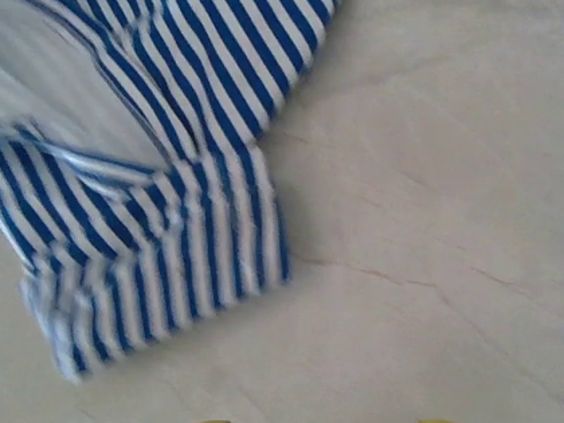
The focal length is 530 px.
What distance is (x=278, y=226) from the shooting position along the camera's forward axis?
211 mm

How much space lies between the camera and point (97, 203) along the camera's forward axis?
0.756ft

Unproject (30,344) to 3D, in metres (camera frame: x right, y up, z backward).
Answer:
(-0.115, -0.061, -0.243)

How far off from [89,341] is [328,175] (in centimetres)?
11.8

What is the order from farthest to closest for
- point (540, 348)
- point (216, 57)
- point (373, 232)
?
1. point (216, 57)
2. point (373, 232)
3. point (540, 348)

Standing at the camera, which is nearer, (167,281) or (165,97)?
(167,281)

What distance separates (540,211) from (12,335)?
0.772 ft

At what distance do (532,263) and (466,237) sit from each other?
0.084ft

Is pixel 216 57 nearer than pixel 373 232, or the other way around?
pixel 373 232

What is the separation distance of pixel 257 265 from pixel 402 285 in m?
0.057

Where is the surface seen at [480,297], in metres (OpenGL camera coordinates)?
(0.073, -0.032, -0.190)

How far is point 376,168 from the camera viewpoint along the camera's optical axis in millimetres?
216

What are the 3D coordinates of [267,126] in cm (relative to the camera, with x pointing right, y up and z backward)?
(-0.6, 3.7, -23.5)

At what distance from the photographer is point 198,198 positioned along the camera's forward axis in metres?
0.220

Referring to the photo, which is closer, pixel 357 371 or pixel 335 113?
pixel 357 371

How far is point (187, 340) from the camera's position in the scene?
0.220 m

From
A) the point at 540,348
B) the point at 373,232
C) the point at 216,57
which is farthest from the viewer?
the point at 216,57

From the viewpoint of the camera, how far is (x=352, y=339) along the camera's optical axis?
0.655 ft

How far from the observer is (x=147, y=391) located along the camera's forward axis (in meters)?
0.220

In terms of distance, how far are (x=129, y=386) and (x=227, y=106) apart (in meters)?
0.127

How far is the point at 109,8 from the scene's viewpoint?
27.7 centimetres

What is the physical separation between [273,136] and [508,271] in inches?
4.43

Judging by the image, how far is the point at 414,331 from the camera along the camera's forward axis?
19.4 centimetres
